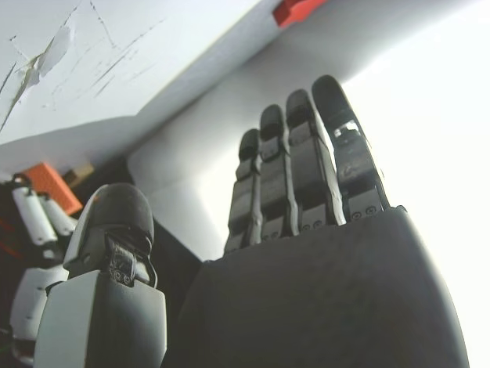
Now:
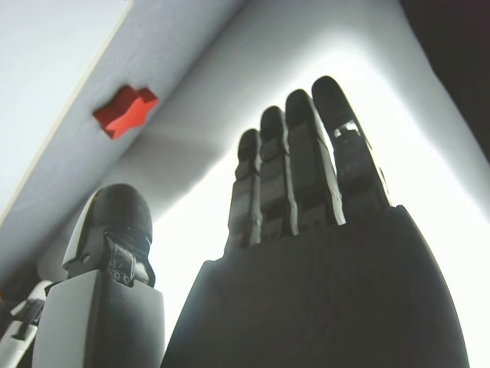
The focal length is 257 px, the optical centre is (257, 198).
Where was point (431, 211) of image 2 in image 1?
out of view
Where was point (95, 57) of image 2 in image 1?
out of view
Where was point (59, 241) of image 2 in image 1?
[158, 137]
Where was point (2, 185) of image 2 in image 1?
[204, 36]
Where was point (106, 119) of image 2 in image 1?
out of view
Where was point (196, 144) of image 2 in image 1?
[327, 59]
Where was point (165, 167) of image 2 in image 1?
[285, 80]
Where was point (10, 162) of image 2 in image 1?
[228, 11]
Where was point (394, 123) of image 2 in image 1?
out of view
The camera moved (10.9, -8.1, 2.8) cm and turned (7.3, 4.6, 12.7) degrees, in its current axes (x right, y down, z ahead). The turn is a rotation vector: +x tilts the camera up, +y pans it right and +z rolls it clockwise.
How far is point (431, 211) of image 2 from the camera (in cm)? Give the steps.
Match in image 1: out of view, so can't triangulate
Estimated depth ≈ 32.4 cm
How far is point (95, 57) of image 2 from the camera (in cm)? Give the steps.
Match in image 1: out of view, so can't triangulate
Estimated depth ≈ 16.4 cm
